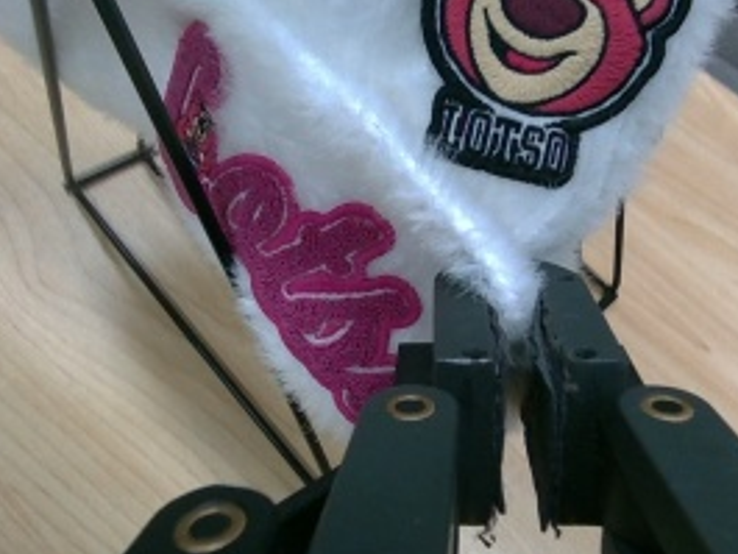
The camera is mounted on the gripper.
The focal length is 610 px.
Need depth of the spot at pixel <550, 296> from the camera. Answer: 0.093 meters
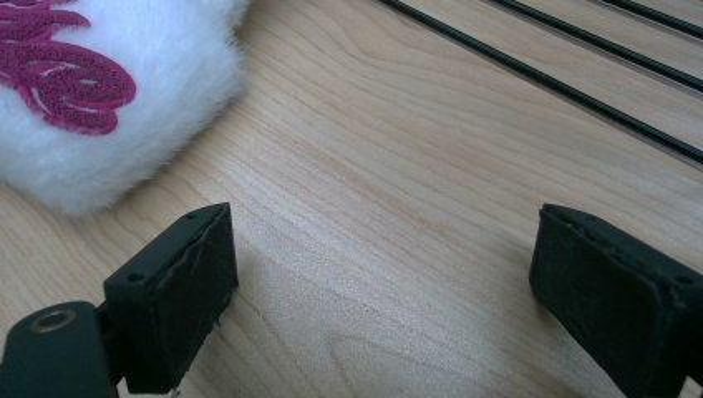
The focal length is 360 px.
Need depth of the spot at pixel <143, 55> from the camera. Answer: 0.106 meters
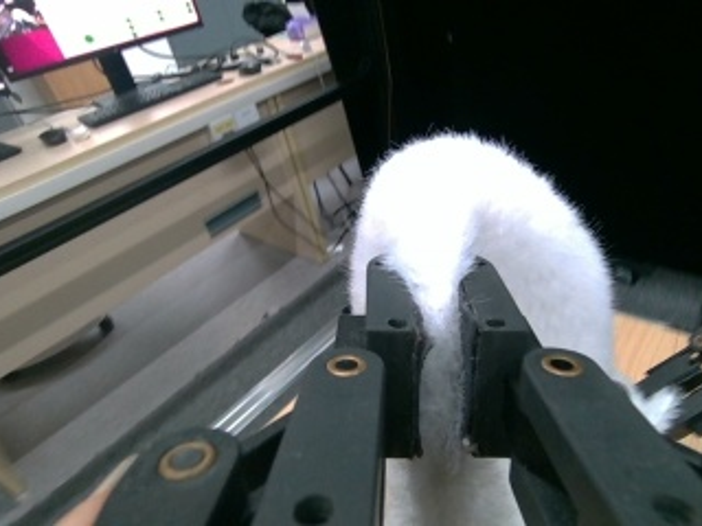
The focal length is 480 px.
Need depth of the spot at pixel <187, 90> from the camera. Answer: 1.446 meters
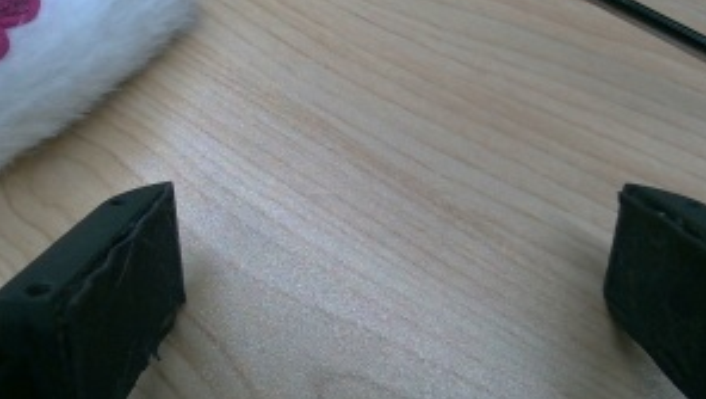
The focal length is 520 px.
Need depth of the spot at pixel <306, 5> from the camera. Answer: 0.135 meters
